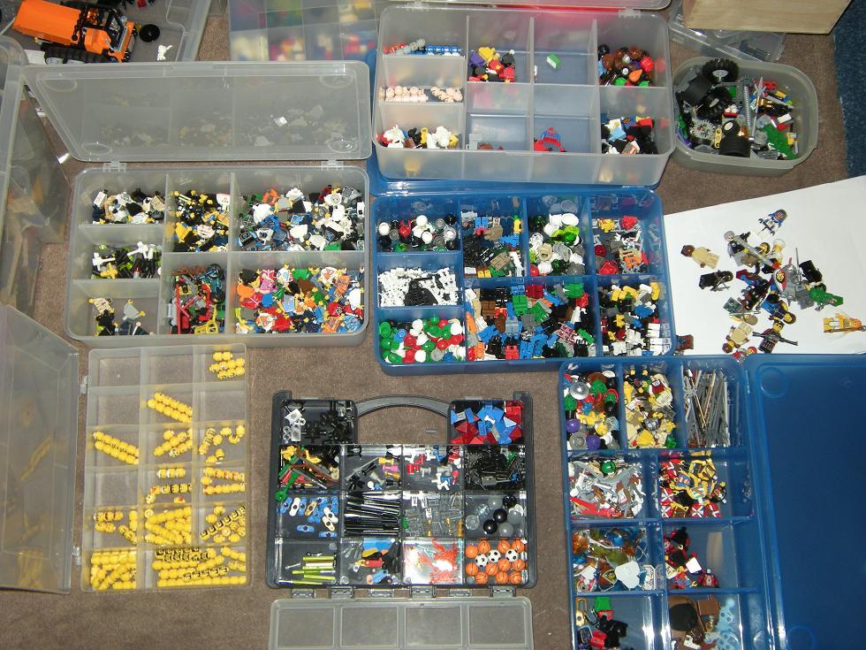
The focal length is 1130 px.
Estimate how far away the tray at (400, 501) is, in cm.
122.5
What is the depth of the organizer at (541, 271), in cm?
128.8
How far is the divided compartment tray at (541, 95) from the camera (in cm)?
129.0
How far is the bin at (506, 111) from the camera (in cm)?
129.0
